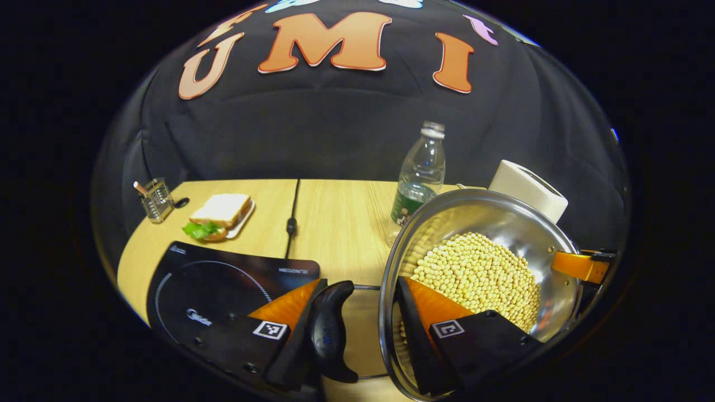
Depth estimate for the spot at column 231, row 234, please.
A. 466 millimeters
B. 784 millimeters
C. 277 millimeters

C.

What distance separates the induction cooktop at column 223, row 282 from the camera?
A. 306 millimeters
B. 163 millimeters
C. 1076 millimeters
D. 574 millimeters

B.

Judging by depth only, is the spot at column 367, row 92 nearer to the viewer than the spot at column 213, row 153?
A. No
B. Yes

B.

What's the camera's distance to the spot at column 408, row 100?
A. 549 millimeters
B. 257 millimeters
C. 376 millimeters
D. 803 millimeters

C.

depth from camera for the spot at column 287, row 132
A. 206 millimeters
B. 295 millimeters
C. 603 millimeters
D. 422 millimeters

D.

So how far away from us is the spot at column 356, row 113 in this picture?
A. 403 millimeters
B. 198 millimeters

A.

